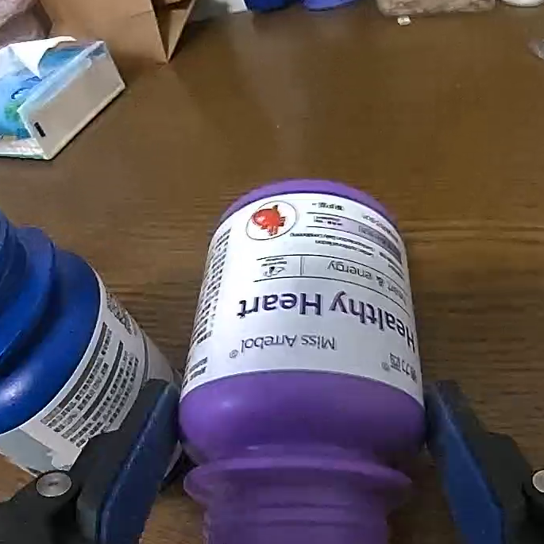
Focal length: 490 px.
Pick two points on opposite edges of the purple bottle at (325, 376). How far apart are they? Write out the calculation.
Physical size ≈ 5.5 cm
Endpoints: (183, 376), (421, 376)
Size in pixels = 421 - 183 = 238 px
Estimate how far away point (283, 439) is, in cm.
9.3
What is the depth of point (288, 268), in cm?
11.5
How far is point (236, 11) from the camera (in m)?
0.461
